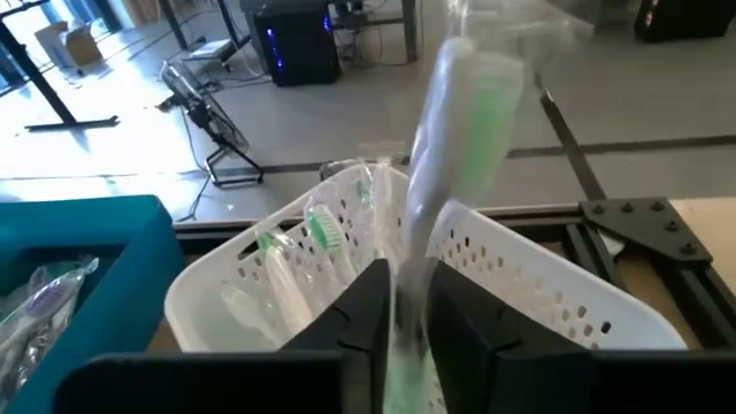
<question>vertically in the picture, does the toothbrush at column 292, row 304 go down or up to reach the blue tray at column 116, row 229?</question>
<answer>up</answer>
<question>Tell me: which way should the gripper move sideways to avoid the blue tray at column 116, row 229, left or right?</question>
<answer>right</answer>
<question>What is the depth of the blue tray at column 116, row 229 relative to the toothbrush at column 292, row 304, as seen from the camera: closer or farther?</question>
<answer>farther</answer>
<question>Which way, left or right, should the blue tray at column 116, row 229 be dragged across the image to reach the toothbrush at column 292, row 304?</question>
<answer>right</answer>
